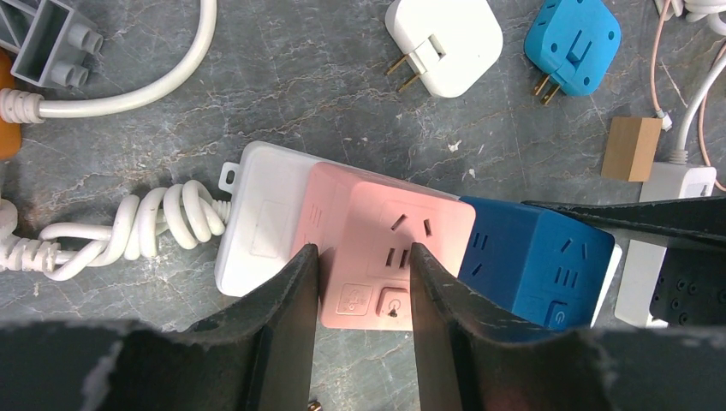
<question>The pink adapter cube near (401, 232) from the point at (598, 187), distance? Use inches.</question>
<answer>9.9</answer>
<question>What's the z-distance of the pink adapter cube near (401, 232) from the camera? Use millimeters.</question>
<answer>144</answer>
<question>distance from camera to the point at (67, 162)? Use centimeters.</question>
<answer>17.1</answer>
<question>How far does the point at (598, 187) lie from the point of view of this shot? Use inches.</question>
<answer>12.4</answer>
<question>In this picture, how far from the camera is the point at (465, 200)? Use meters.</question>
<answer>0.214</answer>
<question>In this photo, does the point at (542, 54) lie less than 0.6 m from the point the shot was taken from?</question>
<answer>yes</answer>
